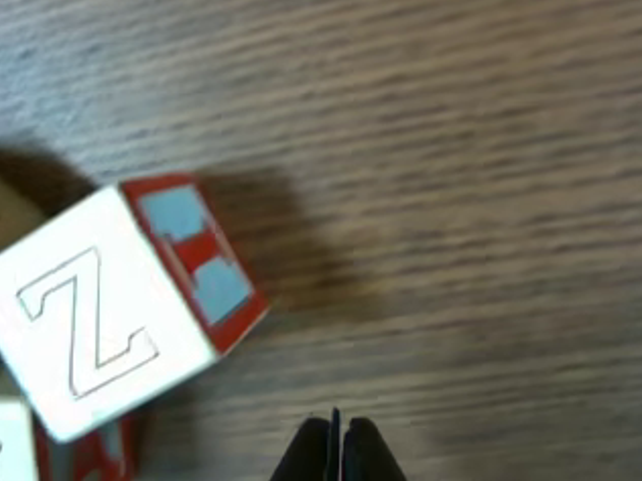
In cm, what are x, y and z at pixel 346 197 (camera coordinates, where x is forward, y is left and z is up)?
(11.9, -0.5, 0.8)

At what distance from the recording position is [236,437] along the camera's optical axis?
129 millimetres

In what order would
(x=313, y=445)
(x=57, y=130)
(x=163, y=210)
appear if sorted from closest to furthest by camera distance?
(x=313, y=445)
(x=163, y=210)
(x=57, y=130)

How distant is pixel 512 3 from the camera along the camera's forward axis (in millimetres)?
109

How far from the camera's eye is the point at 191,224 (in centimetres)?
10.9

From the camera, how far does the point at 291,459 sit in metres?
0.079

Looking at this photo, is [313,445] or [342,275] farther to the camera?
[342,275]

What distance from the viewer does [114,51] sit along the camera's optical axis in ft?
0.401

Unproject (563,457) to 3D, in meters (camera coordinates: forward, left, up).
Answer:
(0.119, -0.044, -0.039)

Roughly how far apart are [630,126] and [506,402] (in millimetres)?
53

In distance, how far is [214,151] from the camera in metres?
0.122

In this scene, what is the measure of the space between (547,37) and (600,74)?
0.011 meters

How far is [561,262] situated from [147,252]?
0.069 metres

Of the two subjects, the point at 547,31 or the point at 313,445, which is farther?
the point at 547,31

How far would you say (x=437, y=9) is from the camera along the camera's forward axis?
11.1cm

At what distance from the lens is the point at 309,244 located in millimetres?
121

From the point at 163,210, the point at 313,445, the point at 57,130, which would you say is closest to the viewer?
the point at 313,445

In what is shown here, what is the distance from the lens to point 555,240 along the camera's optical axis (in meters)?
0.113

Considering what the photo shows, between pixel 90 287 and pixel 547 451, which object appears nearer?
pixel 90 287

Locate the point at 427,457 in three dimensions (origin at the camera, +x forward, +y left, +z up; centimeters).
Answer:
(12.3, -2.0, -4.0)

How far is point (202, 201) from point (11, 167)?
42 millimetres

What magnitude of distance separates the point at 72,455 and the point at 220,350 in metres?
0.037

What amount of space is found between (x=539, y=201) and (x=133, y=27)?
80mm
